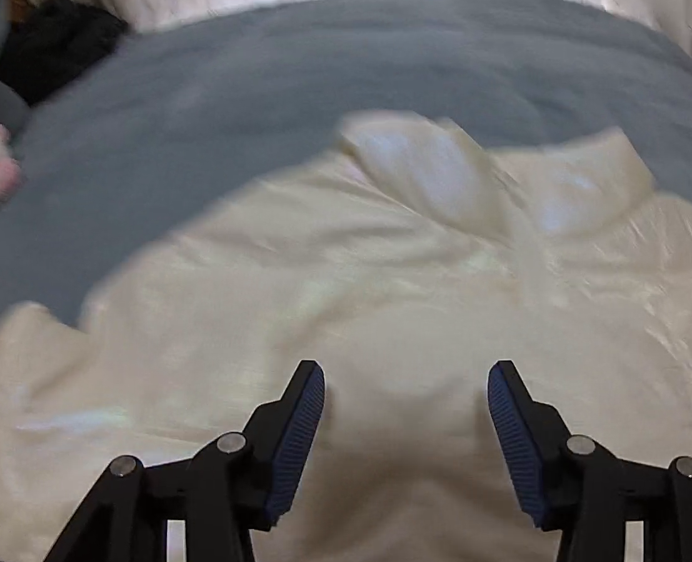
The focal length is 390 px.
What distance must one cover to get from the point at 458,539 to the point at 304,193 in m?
0.196

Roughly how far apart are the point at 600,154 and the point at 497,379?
21.5 centimetres

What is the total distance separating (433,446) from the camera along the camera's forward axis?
136mm

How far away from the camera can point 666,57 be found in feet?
1.499

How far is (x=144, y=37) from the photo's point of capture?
2.718 ft

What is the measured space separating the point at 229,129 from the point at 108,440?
1.085 ft

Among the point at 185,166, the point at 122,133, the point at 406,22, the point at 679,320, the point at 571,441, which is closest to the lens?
the point at 571,441

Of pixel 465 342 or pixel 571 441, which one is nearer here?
pixel 571 441

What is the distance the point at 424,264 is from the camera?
205 millimetres

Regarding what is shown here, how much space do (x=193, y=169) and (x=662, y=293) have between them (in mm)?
406

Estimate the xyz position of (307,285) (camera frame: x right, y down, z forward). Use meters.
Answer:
(-0.020, 0.002, 0.202)

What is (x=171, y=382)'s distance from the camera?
183 mm

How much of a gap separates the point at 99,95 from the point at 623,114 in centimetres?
84.9

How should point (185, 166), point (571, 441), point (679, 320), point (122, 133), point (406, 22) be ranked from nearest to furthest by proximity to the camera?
point (571, 441) → point (679, 320) → point (185, 166) → point (122, 133) → point (406, 22)

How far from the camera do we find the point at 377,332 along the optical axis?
0.188 m

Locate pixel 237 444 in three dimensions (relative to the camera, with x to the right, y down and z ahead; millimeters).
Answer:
(-25, 36, 78)

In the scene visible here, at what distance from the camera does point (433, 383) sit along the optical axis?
159 mm

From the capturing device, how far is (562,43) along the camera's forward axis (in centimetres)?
46.4

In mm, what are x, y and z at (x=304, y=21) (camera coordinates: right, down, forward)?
(-97, -493, 615)

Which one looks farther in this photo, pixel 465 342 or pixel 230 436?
pixel 465 342

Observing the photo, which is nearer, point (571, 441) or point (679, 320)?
point (571, 441)

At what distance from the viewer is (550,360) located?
159 millimetres

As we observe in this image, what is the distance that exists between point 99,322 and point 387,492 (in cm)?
20.8
